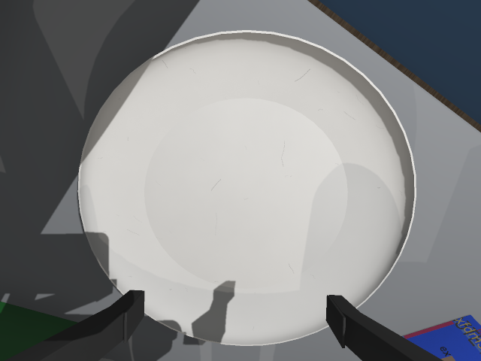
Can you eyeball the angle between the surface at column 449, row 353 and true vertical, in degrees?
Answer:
approximately 0°
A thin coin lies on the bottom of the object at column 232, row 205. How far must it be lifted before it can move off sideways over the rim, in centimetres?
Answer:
approximately 2.3 cm
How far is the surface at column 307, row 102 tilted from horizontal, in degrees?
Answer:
approximately 14°
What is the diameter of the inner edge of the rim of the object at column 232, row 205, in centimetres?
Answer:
approximately 25.2 cm
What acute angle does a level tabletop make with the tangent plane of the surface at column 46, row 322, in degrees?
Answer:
approximately 90°
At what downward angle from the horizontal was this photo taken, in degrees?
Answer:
approximately 72°
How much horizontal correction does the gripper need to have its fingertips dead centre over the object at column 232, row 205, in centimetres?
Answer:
approximately 0.7 cm
